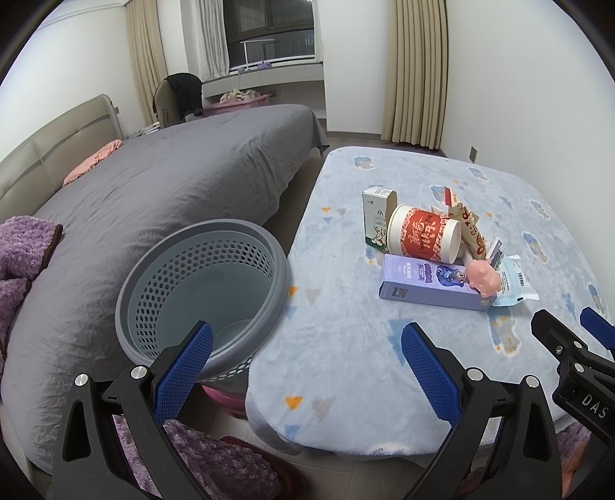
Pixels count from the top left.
Looking at the spot at pixel [295, 100] and the spot at pixel [436, 172], the camera sits closer to the spot at pixel [436, 172].
Measured from the camera, the spot at pixel [146, 117] is 198.5 cm away.
Of the two, the spot at pixel [152, 252] and the spot at pixel [371, 342], the one nearest the camera is the spot at pixel [371, 342].
Ranking the spot at pixel [191, 144] and the spot at pixel [431, 114] by depth, the farther comes out as the spot at pixel [431, 114].
